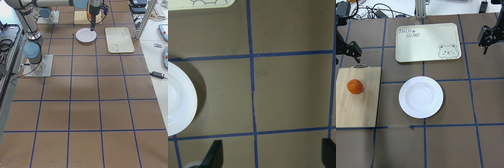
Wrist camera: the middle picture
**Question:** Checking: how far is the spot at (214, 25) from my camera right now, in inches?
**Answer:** ~17.1 in

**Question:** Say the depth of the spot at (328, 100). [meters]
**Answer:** ~0.488 m

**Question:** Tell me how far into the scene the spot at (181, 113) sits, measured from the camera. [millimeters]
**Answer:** ~470 mm

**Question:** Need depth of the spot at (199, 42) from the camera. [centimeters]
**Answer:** ~44.4 cm

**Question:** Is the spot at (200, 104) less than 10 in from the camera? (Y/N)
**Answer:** N

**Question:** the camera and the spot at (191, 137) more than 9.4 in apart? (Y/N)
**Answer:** Y

